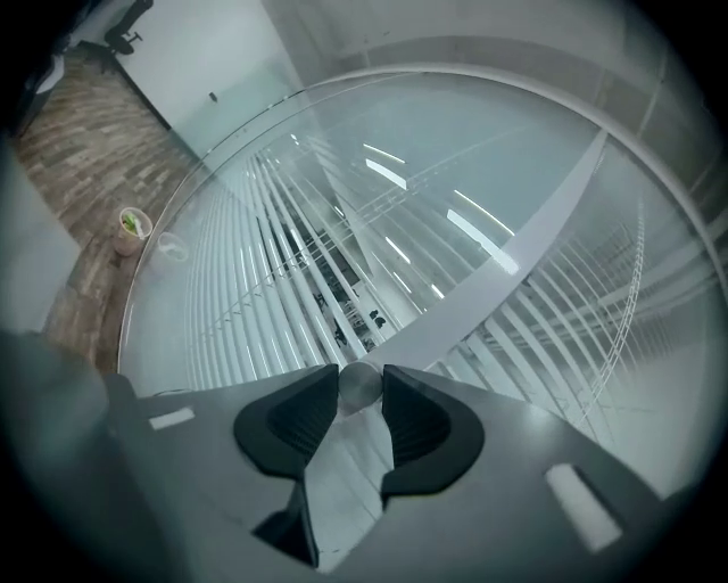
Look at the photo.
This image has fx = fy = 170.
So how far away from us is pixel column 354, row 378 in this picture? In inches, please. Answer in JSON. -> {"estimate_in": 4.0}
Locate a small round silvery metal knob and estimate the distance from the camera (inches). Answer in JSON. -> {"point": [361, 386], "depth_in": 3.9}
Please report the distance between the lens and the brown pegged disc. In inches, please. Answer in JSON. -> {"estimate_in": null}
